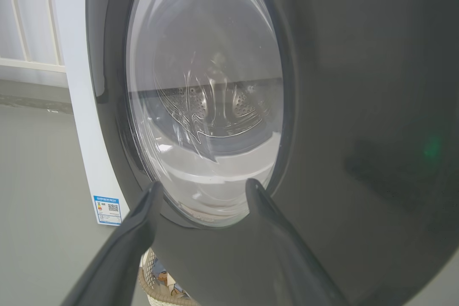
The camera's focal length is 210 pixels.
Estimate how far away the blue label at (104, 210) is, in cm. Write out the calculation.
Real size: about 7.1 cm
Edge pixels: (95, 212), (120, 208)
Apparent size = sqrt((120 - 95)^2 + (212 - 208)^2) = 25 px
Depth = focal length * real size / apparent size = 210 * 7.1 / 25 = 59.6 cm
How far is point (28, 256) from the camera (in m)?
0.502
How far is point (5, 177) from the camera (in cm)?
71.3
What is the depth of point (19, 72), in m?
1.276
